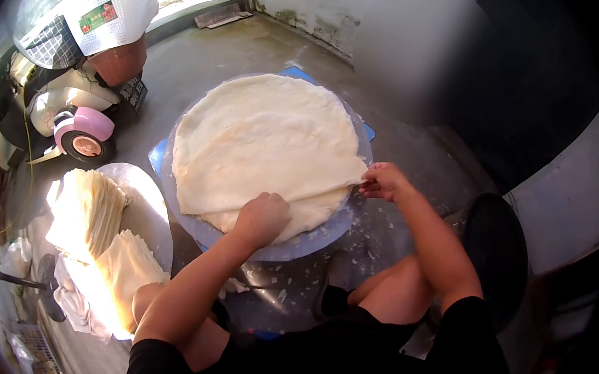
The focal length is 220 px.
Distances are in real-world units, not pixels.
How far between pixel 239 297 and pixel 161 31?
206.8cm

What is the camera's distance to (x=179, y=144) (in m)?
0.53

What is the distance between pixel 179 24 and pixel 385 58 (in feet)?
5.75

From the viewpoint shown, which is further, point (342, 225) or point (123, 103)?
point (123, 103)

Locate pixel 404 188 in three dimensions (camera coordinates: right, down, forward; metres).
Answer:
(0.216, 0.003, 0.410)

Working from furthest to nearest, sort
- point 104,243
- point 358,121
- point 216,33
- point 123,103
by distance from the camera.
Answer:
1. point 216,33
2. point 123,103
3. point 358,121
4. point 104,243

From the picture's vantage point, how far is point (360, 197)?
0.56 m

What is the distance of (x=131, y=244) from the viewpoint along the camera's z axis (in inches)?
15.52

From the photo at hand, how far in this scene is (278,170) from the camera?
1.767 feet

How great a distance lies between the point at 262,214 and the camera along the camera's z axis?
39.8 centimetres

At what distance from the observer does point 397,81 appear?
1182 millimetres

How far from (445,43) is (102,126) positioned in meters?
1.84

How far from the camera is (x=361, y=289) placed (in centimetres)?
50.6

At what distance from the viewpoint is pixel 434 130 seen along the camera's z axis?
1.13 metres

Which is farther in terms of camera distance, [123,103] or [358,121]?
[123,103]

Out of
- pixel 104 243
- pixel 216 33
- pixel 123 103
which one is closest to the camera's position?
pixel 104 243

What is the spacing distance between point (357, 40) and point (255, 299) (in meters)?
1.59

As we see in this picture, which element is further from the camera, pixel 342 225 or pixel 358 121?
pixel 358 121

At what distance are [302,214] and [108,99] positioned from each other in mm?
1075

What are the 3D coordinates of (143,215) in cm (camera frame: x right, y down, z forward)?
(-45.6, 8.8, 51.5)

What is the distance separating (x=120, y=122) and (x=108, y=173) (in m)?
0.47

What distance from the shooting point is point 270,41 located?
4.532 feet

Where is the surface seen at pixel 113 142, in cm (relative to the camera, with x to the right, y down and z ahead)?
(-96.7, -23.2, 80.6)
